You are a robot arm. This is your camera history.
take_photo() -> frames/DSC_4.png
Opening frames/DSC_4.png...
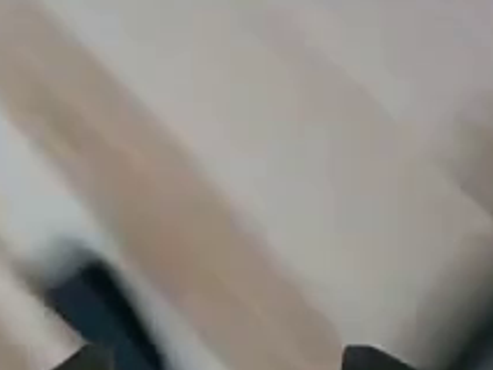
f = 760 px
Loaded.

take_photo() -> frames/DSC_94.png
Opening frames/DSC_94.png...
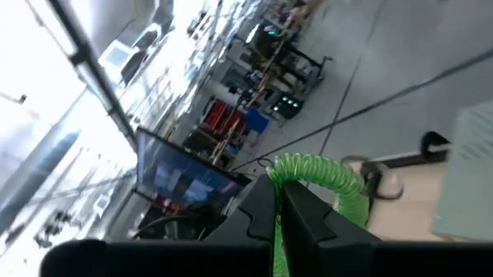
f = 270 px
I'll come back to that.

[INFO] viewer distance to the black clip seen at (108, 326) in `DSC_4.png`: 25.2 cm
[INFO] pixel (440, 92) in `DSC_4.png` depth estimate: 20.8 cm
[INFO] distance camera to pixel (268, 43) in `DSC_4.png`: 22.5 cm
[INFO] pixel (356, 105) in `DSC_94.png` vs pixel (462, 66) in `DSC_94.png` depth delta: 124.9 cm
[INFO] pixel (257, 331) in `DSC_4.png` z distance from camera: 23.4 cm
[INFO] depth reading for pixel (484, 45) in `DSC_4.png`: 20.2 cm
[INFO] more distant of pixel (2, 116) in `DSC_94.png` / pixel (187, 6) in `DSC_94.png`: pixel (187, 6) in `DSC_94.png`
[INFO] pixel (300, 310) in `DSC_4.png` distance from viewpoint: 22.8 cm
